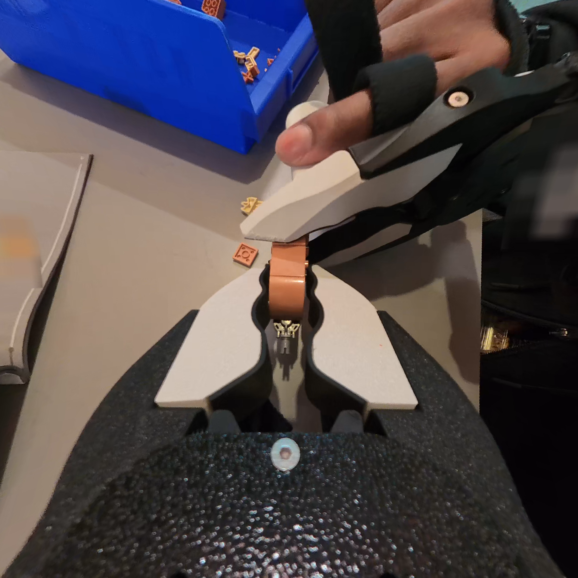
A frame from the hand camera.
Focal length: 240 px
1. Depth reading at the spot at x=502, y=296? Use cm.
Approximately 22 centimetres
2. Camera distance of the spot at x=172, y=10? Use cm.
Approximately 13 centimetres
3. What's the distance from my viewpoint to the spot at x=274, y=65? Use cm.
Approximately 20 centimetres
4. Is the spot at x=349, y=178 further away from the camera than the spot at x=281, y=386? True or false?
False
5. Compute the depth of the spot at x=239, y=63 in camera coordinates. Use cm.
Approximately 27 centimetres
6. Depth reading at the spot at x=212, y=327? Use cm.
Approximately 8 centimetres
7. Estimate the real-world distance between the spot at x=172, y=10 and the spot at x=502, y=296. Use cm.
Approximately 31 centimetres
